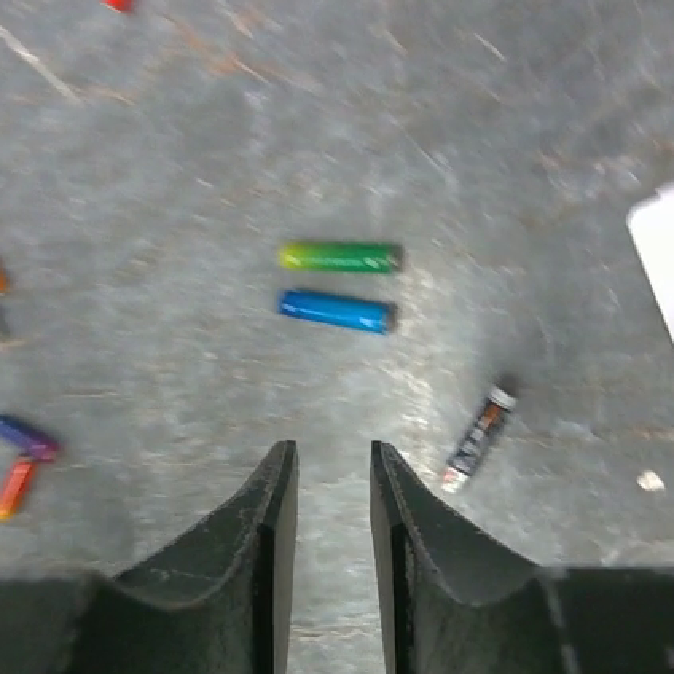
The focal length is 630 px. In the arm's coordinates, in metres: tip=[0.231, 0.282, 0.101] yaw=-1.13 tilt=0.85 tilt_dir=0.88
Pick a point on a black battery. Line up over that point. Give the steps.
Black battery: pixel (478, 435)
Where the gripper would land: (436, 402)
Offset right in the image ≈ 0.015 m
Offset up in the image ≈ -0.012 m
Image right, in the arm's axes = (cos(yaw), sin(yaw)) = (cos(-1.13), sin(-1.13)) = (0.427, -0.904)
Image up, in the arm's axes = (-sin(yaw), cos(yaw)) = (0.904, 0.427)
Move = offset right * image right + offset up * image up = 0.015 * (0.427, -0.904) + (-0.012) * (0.904, 0.427) = (-0.004, -0.019) m
Target = tip + move = (0.231, 0.282) + (-0.004, -0.019) = (0.227, 0.263) m
Length of the move = sqrt((-0.004)^2 + (-0.019)^2) = 0.019 m
Lined up before moving (within 0.02 m)? 0.019 < 0.02, so yes
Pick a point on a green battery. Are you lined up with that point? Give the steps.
Green battery: pixel (340, 255)
Where the gripper would land: (436, 402)
Offset right in the image ≈ -0.033 m
Offset up in the image ≈ 0.053 m
Image right, in the arm's axes = (cos(yaw), sin(yaw)) = (cos(-1.13), sin(-1.13)) = (0.427, -0.904)
Image up, in the arm's axes = (-sin(yaw), cos(yaw)) = (0.904, 0.427)
Move = offset right * image right + offset up * image up = -0.033 * (0.427, -0.904) + 0.053 * (0.904, 0.427) = (0.034, 0.052) m
Target = tip + move = (0.231, 0.282) + (0.034, 0.052) = (0.265, 0.334) m
Length of the move = sqrt(0.034^2 + 0.052^2) = 0.062 m
Lined up (within 0.02 m)? 0.062 >= 0.02, so no
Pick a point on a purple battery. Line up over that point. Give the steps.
Purple battery: pixel (21, 429)
Where the gripper would land: (436, 402)
Offset right in the image ≈ -0.214 m
Offset up in the image ≈ -0.026 m
Image right, in the arm's axes = (cos(yaw), sin(yaw)) = (cos(-1.13), sin(-1.13)) = (0.427, -0.904)
Image up, in the arm's axes = (-sin(yaw), cos(yaw)) = (0.904, 0.427)
Move = offset right * image right + offset up * image up = -0.214 * (0.427, -0.904) + (-0.026) * (0.904, 0.427) = (-0.115, 0.182) m
Target = tip + move = (0.231, 0.282) + (-0.115, 0.182) = (0.116, 0.464) m
Length of the move = sqrt((-0.115)^2 + 0.182^2) = 0.215 m
Lined up before moving (within 0.02 m)? 0.215 >= 0.02, so no
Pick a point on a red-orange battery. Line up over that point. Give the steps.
Red-orange battery: pixel (13, 486)
Where the gripper would land: (436, 402)
Offset right in the image ≈ -0.221 m
Offset up in the image ≈ -0.057 m
Image right, in the arm's axes = (cos(yaw), sin(yaw)) = (cos(-1.13), sin(-1.13)) = (0.427, -0.904)
Image up, in the arm's axes = (-sin(yaw), cos(yaw)) = (0.904, 0.427)
Move = offset right * image right + offset up * image up = -0.221 * (0.427, -0.904) + (-0.057) * (0.904, 0.427) = (-0.146, 0.175) m
Target = tip + move = (0.231, 0.282) + (-0.146, 0.175) = (0.085, 0.457) m
Length of the move = sqrt((-0.146)^2 + 0.175^2) = 0.228 m
Lined up before moving (within 0.02 m)? 0.228 >= 0.02, so no
